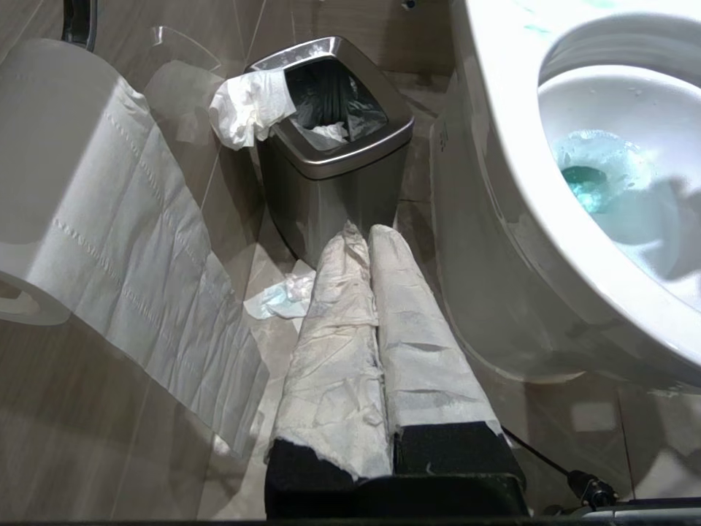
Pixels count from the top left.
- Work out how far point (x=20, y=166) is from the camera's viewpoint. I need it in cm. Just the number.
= 16.5
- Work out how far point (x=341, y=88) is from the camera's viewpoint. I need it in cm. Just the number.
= 72.6
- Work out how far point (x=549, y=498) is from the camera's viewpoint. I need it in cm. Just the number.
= 69.8
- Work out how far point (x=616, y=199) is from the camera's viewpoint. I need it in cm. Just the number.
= 65.3
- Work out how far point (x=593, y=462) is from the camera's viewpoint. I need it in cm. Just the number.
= 72.8
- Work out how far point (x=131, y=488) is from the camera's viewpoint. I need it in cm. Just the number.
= 45.4
